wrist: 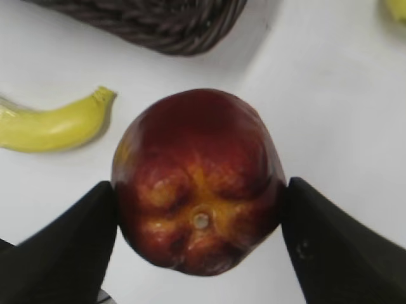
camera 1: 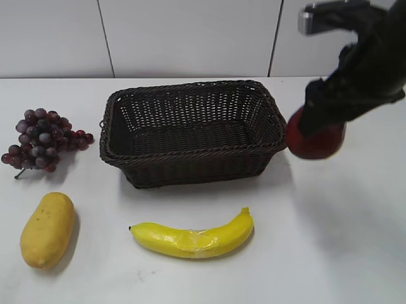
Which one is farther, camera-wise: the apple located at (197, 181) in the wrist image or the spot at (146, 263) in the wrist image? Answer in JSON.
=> {"estimate": "spot at (146, 263) in the wrist image"}
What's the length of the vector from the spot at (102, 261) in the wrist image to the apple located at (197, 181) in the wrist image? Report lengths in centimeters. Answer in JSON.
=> {"estimate_cm": 4.3}
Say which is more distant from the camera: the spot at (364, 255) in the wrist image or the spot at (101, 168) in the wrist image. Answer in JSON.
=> {"estimate": "spot at (101, 168) in the wrist image"}
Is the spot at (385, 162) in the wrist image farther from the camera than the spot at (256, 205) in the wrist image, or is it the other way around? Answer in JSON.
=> {"estimate": "spot at (385, 162) in the wrist image"}
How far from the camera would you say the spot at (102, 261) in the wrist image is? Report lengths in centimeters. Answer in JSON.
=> {"estimate_cm": 10.3}
